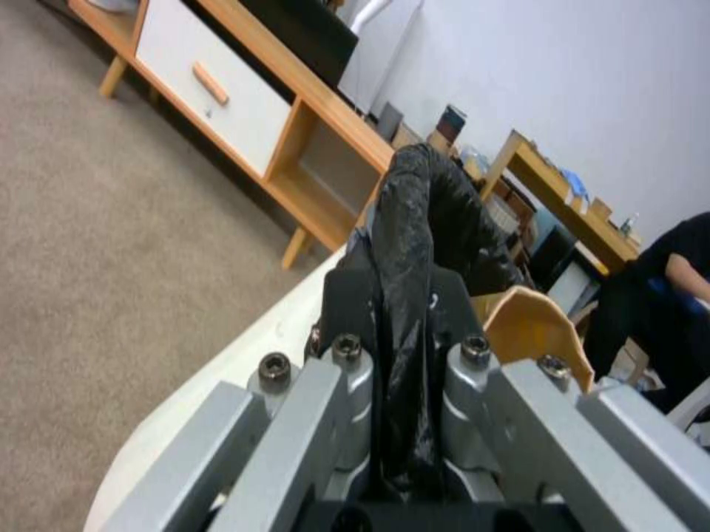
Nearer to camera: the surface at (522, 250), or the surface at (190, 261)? The surface at (190, 261), by the look of it.
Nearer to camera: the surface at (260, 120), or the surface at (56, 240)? The surface at (56, 240), by the look of it.
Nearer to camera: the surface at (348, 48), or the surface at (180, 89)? The surface at (180, 89), by the look of it.
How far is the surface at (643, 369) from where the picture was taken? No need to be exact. 2031 millimetres from the camera.
